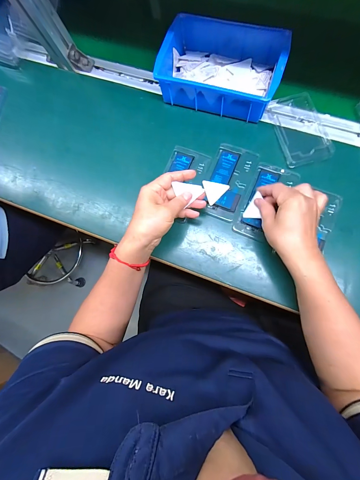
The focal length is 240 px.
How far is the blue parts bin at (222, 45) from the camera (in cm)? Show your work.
Edges: (157, 53), (281, 81)
Actual size ~ 22.1 cm
Apparent size = sqrt((281 - 157)**2 + (81 - 53)**2) = 127 px
Distance from the camera = focal length * actual size / apparent size = 240 * 22.1 / 127 = 41.8 cm
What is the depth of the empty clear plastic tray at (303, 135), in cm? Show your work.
Edges: (286, 97), (313, 163)
Actual size ~ 12.3 cm
Apparent size = sqrt((313 - 286)**2 + (163 - 97)**2) = 71 px
Distance from the camera = focal length * actual size / apparent size = 240 * 12.3 / 71 = 41.6 cm
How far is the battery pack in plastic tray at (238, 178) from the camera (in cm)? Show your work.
Edges: (242, 148), (212, 216)
Actual size ~ 13.0 cm
Apparent size = sqrt((242 - 212)**2 + (216 - 148)**2) = 74 px
Distance from the camera = focal length * actual size / apparent size = 240 * 13.0 / 74 = 42.2 cm
